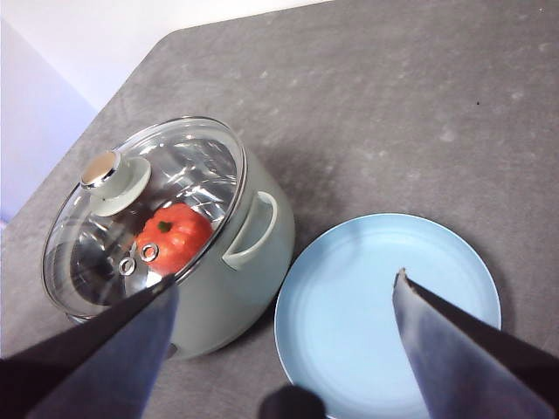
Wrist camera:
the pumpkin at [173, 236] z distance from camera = 40 centimeters
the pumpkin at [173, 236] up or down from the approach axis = down
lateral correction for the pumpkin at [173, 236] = left
